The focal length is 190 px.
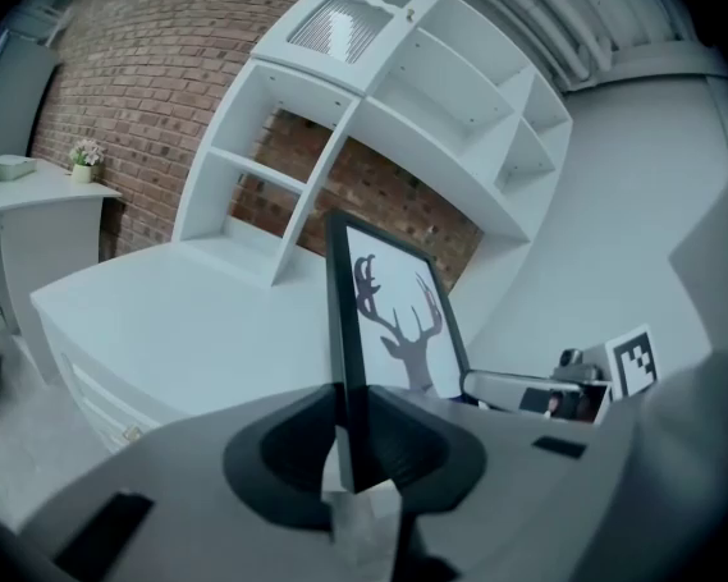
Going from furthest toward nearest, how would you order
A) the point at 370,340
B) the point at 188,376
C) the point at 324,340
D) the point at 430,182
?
the point at 430,182, the point at 324,340, the point at 188,376, the point at 370,340

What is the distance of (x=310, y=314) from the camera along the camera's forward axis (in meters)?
0.439

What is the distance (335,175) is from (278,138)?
25.9cm

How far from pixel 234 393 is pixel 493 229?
3.063 ft

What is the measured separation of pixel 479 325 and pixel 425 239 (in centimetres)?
42.1

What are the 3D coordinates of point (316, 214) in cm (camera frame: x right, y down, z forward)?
(-17.9, -29.5, 69.6)

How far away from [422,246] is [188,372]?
86.9cm

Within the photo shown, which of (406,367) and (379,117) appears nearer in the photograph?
(406,367)

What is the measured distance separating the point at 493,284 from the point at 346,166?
2.333ft

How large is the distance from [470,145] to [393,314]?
789 millimetres

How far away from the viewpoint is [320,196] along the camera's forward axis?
67.4 centimetres

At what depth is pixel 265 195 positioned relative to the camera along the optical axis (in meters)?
0.627

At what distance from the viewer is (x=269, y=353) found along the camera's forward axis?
0.267 m

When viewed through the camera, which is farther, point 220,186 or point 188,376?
point 220,186

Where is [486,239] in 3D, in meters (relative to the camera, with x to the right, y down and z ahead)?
(0.542, -0.225, 0.765)

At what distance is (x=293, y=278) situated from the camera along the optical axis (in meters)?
0.582

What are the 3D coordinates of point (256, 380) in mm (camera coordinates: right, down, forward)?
(-136, 115, 213)

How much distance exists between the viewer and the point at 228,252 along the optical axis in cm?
46.3

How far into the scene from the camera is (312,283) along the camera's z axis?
2.044 feet

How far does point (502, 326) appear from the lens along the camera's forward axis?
0.584m

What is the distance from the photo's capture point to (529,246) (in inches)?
22.57

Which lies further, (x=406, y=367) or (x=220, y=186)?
(x=220, y=186)

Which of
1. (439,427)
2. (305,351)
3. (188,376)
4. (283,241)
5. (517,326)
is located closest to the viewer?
(439,427)
